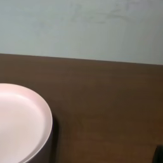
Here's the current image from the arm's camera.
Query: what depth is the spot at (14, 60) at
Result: 58.1 cm
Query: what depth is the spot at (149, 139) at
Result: 36.5 cm
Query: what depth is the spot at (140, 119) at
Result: 40.9 cm
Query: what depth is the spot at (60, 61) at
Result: 60.7 cm
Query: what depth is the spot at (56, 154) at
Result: 30.6 cm
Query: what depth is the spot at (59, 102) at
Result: 42.5 cm
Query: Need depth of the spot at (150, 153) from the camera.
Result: 33.6 cm
